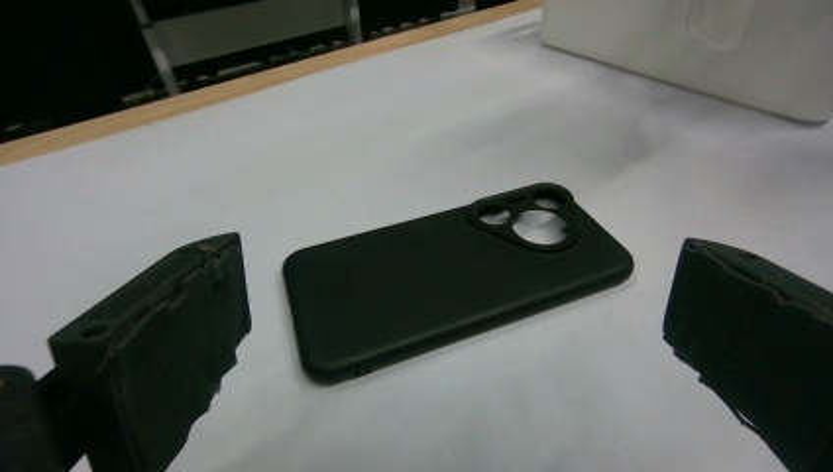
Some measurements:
**Would the white bin at (741, 50) be cut away before the middle if you cropped the photo bit by bit from its right side?**
yes

**If the camera pans right, will the white bin at (741, 50) drift toward the middle of the frame?**
yes

